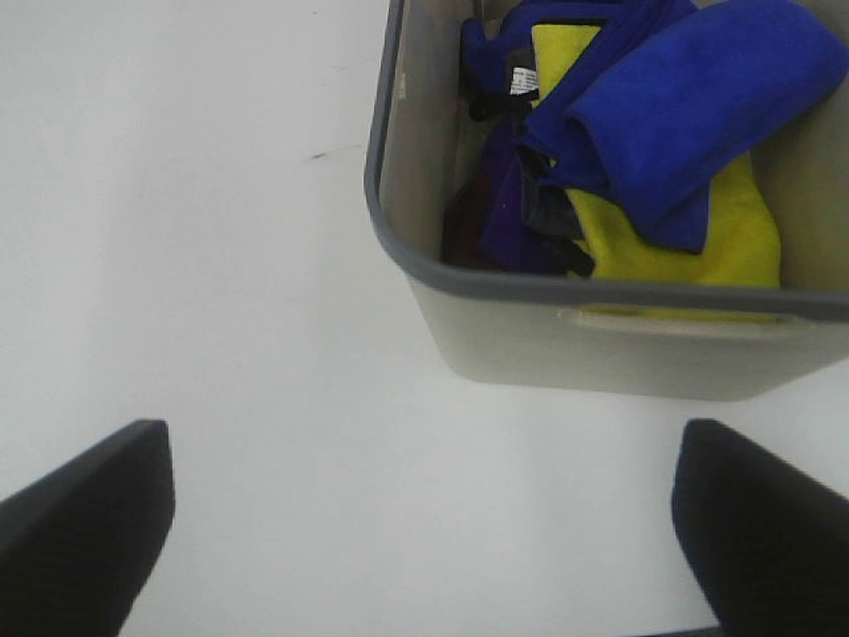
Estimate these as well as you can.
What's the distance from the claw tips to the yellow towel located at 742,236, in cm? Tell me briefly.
Something like 33.3 centimetres.
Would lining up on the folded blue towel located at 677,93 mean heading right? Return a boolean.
True
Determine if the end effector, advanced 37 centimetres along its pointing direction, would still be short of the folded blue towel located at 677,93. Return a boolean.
False
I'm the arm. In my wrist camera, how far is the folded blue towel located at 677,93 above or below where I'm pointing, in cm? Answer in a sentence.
Shift 4.5 centimetres up to line up.
